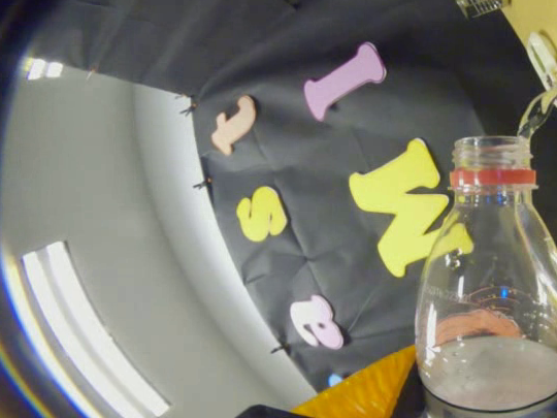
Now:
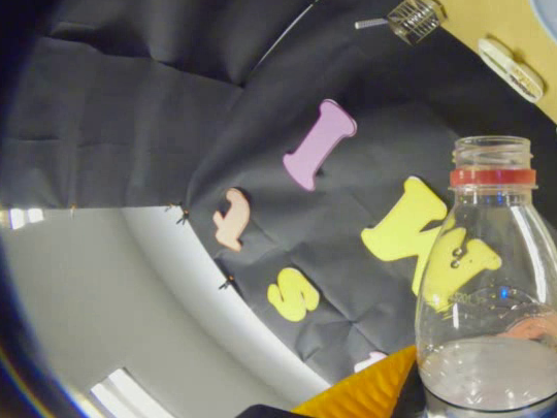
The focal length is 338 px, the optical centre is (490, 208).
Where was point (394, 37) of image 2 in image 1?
[454, 6]
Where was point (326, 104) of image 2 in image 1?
[365, 47]
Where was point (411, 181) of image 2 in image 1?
[416, 142]
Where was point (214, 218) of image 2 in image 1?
[217, 118]
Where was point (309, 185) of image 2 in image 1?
[320, 115]
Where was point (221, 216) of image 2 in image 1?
[225, 118]
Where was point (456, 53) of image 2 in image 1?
[505, 39]
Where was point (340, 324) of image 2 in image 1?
[295, 258]
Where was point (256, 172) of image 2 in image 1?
[274, 88]
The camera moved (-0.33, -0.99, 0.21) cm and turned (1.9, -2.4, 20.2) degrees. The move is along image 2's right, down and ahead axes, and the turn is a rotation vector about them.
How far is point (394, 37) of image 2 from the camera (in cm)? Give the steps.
In image 1: (454, 6)
Lens distortion: too large to triangulate
Depth by eye ≈ 77.4 cm
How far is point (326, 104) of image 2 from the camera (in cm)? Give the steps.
In image 1: (365, 47)
Lens distortion: too large to triangulate
Depth by eye ≈ 84.2 cm
